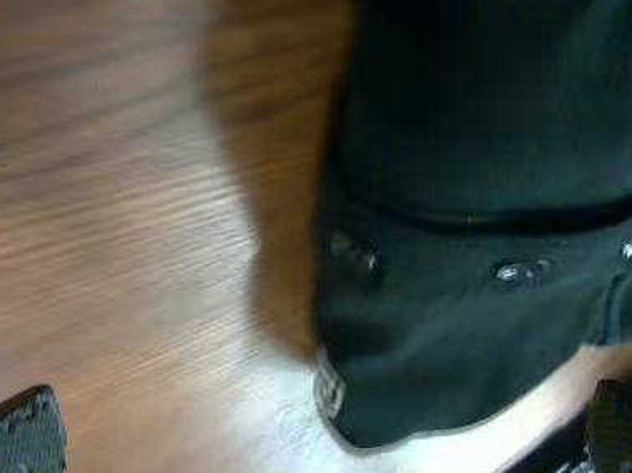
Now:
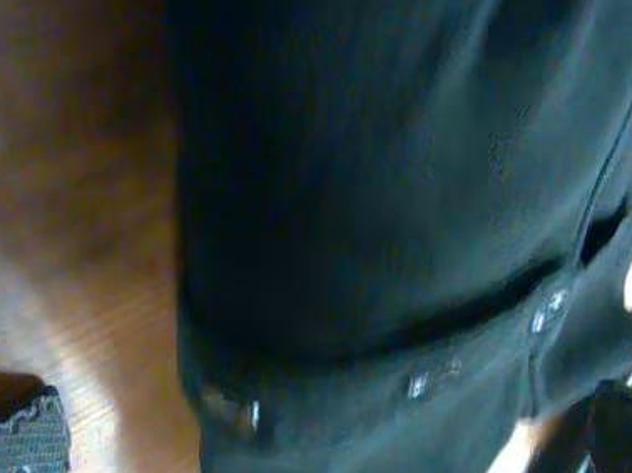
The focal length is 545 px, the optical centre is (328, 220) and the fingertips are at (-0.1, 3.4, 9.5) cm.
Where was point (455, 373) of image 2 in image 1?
[541, 273]
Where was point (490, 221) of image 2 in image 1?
[603, 144]
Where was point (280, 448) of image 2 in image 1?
[384, 292]
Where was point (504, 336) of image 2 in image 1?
[592, 253]
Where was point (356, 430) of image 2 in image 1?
[447, 296]
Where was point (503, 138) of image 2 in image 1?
[631, 70]
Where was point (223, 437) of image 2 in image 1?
[341, 275]
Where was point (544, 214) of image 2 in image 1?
out of view
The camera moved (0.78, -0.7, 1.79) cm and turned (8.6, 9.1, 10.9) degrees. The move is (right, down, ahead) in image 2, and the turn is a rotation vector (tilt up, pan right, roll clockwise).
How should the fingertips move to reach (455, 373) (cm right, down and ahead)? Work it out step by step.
Same point in image 1: (541, 273)
Lens distortion: small
Without the rotation = (541, 273) rotated by (-8.6, -9.1, -10.9) degrees = (463, 320)
Shift in y = 320 - 373 = -53 px
Pixels from centre = 320 - 220 = 100 px
Depth = (focal length · move down - pixels from centre · move ahead) / shift = (545 · (-0.7) - 100 · 1.79) / (-53) = (-381.5 - 179) / (-53) = -560.5 / (-53) = 10.6 cm
Right of the camera = (x - centre x) · depth / focal length = (455 - 328) · 10.6 / 545 = 2.5 cm
Down from the camera = (y - centre y) · depth / focal length = (373 - 220) · 10.6 / 545 = 3.0 cm
Offset = (right, down, depth) - fingertips = (2.5, 3.0, 10.6) - (-0.1, 3.4, 9.5) = (2.6, -0.4, 1.1) cm
Between the fingers? maybe
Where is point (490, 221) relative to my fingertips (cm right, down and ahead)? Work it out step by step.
Same point in image 1: (603, 144)
Lens distortion: small
Without the rotation = (603, 144) rotated by (-8.6, -9.1, -10.9) degrees = (489, 189)
Shift in y = 189 - 221 = -32 px
Pixels from centre = 189 - 220 = -31 px
Depth = (focal length · move down - pixels from centre · move ahead) / shift = (545 · (-0.7) - (-31) · 1.79) / (-32) = (-381.5 - (-55.49)) / (-32) = -326.01 / (-32) = 10.2 cm
Right of the camera = (x - centre x) · depth / focal length = (490 - 328) · 10.2 / 545 = 3.0 cm
Down from the camera = (y - centre y) · depth / focal length = (221 - 220) · 10.2 / 545 = 0.0 cm
Offset = (right, down, depth) - fingertips = (3.0, 0.0, 10.2) - (-0.1, 3.4, 9.5) = (3.1, -3.4, 0.7) cm
Between the fingers? no
